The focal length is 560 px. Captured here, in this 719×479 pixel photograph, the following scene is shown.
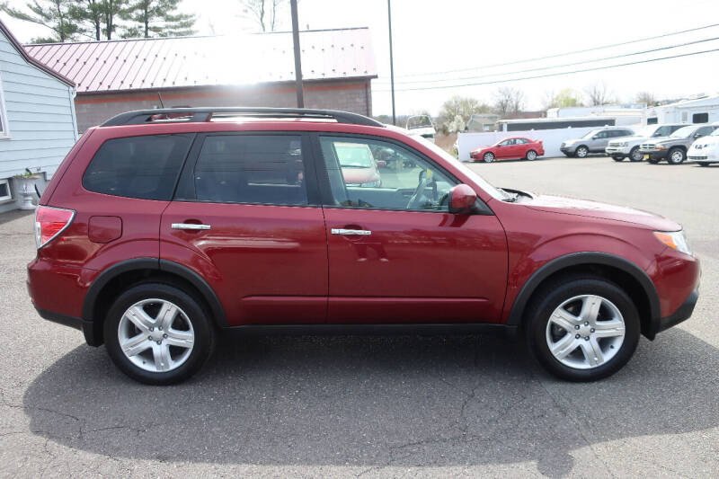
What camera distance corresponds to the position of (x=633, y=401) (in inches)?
137

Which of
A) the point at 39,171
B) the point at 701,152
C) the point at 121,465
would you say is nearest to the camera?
the point at 121,465

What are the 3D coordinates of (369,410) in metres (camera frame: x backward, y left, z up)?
(-3.44, -0.06, -1.04)

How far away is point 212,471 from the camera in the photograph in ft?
9.32

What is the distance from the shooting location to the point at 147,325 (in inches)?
147

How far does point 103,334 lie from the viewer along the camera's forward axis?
3.81m

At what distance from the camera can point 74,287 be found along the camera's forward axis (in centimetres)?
371

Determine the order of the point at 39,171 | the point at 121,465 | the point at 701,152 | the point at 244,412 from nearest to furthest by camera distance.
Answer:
the point at 121,465
the point at 244,412
the point at 39,171
the point at 701,152

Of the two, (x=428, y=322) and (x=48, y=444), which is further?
(x=428, y=322)

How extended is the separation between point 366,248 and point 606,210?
5.57 ft

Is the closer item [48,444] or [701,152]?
[48,444]

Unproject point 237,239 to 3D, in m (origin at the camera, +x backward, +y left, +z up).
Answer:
(-3.62, 0.78, 0.00)

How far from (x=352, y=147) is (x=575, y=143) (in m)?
34.2

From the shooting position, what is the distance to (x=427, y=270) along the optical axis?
11.9ft

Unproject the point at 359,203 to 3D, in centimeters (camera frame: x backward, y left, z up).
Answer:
(-370, 0, 24)

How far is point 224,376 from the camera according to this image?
3.97m

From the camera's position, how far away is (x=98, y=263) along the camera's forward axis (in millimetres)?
3664

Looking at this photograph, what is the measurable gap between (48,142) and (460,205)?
48.4ft

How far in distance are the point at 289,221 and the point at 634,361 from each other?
2670 millimetres

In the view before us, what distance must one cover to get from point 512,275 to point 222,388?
2.06m

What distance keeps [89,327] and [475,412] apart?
2577 millimetres

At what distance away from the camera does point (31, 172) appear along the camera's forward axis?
13852 millimetres
